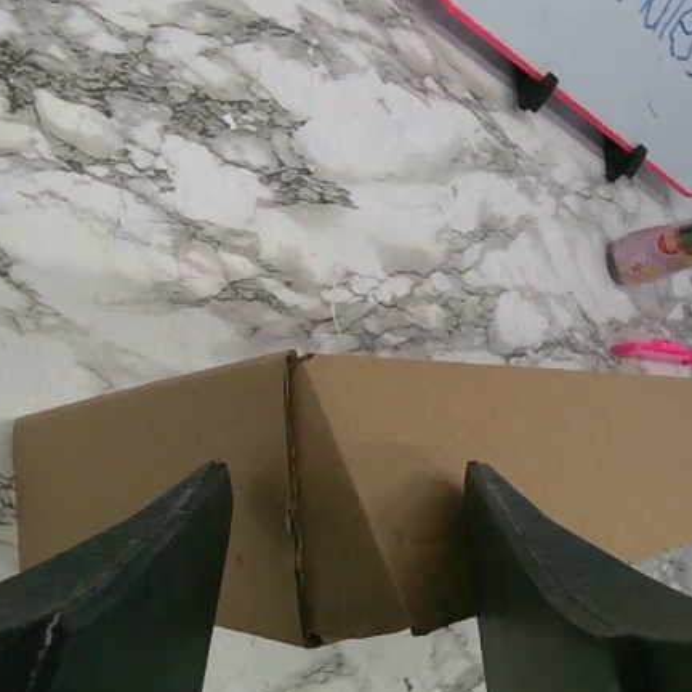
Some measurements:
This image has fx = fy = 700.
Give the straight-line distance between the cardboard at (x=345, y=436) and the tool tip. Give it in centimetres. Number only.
1.2
